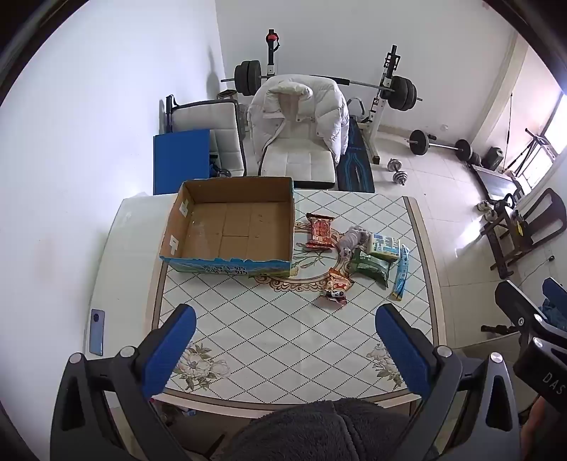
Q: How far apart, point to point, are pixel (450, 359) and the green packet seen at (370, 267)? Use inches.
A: 19.1 inches.
